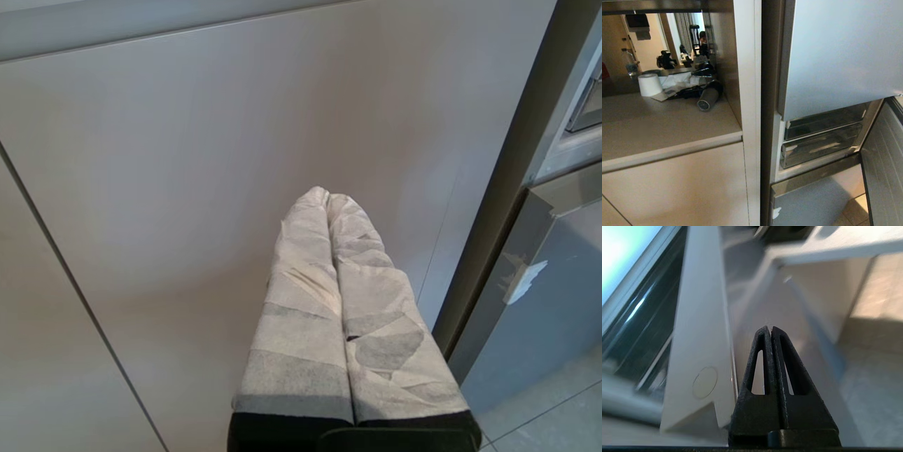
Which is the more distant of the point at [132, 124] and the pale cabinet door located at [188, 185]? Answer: The pale cabinet door located at [188, 185].
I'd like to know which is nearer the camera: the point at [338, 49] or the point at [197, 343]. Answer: The point at [338, 49].
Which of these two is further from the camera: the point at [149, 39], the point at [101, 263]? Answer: The point at [101, 263].
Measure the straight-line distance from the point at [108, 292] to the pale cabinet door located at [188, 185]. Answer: About 144 millimeters.
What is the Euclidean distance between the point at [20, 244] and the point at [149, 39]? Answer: About 203 millimeters.
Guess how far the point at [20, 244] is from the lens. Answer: About 376 millimeters.
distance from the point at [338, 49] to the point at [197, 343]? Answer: About 389 millimeters.
